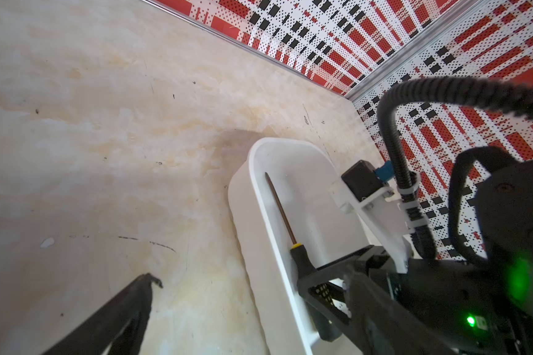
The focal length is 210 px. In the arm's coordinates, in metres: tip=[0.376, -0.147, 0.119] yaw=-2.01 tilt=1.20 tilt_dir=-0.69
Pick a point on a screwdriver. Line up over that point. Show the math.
Screwdriver: at (329, 333)
Where the gripper would land: (173, 309)
Offset right in the image ~ 0.158 m
Offset up in the image ~ -0.014 m
Image right, in the arm's axes = (cos(yaw), sin(yaw)) = (cos(-2.01), sin(-2.01)) = (-0.425, -0.905)
Image up, in the arm's axes = (-sin(yaw), cos(yaw)) = (0.905, -0.425)
Move = offset right * image right + offset up * image up = 0.158 * (-0.425, -0.905) + (-0.014) * (0.905, -0.425) = (-0.080, -0.137) m
Target = tip + move = (0.376, -0.147) + (-0.080, -0.137) = (0.296, -0.284) m
Length of the move = sqrt((-0.080)**2 + (-0.137)**2) = 0.159 m
Lined up before the move (within 0.02 m)? 0.159 >= 0.02, so no
